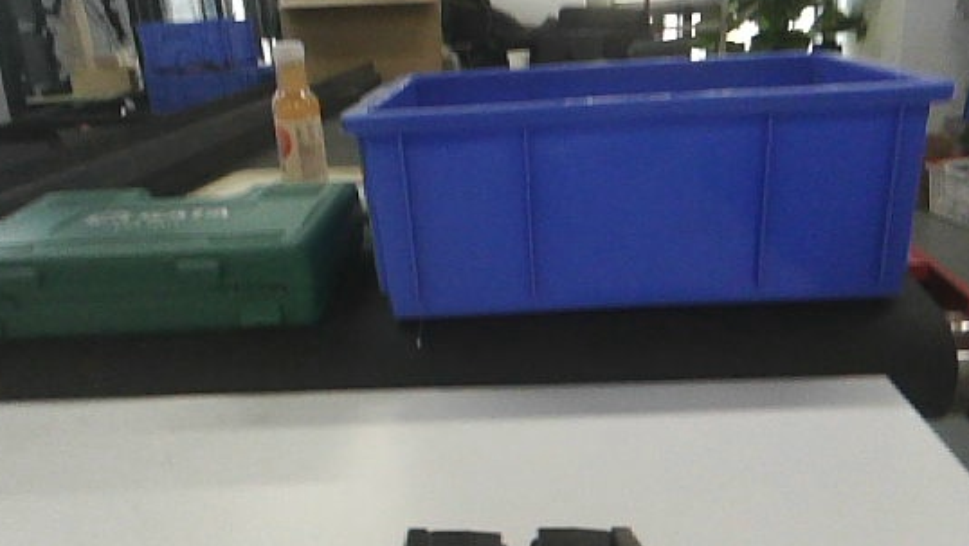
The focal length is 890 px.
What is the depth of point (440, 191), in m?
0.728
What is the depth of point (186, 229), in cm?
81.8
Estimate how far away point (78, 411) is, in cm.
74.2
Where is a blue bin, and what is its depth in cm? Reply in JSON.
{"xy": [645, 179], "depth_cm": 71.8}
